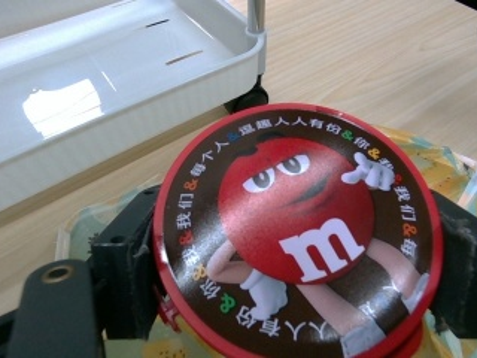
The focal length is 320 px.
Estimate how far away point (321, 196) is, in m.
0.08
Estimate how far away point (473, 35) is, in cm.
38.9
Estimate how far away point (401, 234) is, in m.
0.07
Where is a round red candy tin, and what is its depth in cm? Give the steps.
Location: (292, 227)
Edge pixels: (154, 232), (438, 229)
Span in pixels = sqrt((438 - 154)^2 + (232 - 229)^2) = 284 px
Real span ≈ 6.6 cm
Distance = focal length * real span / span in pixels = 320 * 6.6 / 284 = 7.4 cm
